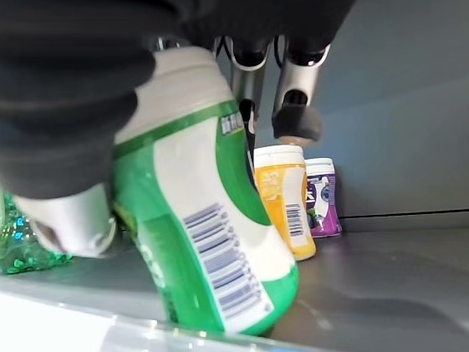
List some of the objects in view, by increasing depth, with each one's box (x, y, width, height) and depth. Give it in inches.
yellow bottle: [254, 145, 62, 116]; 8.0 in
purple bottle: [305, 158, 37, 79]; 11.7 in

